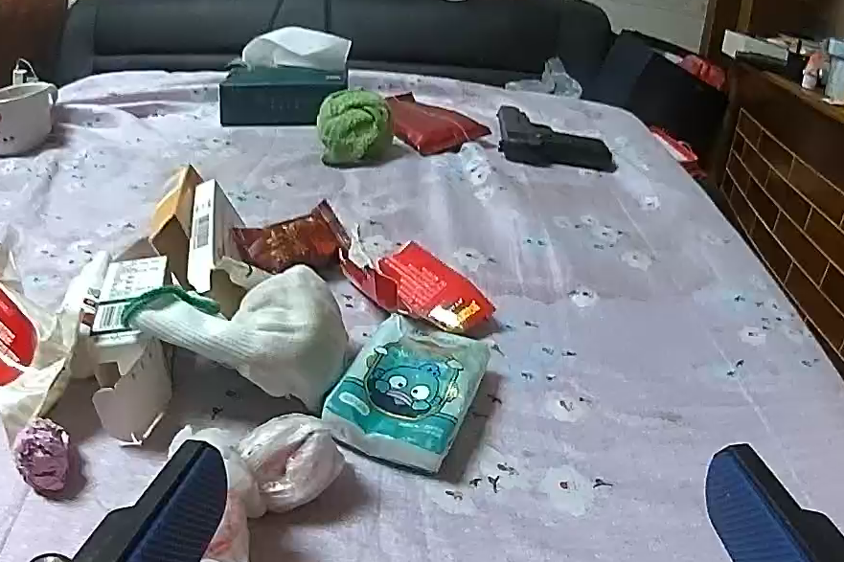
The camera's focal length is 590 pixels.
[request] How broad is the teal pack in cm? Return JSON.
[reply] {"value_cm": 5.4}
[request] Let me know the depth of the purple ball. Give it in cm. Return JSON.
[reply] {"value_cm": 18.1}
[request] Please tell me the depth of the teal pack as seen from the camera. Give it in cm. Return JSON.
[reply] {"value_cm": 24.5}
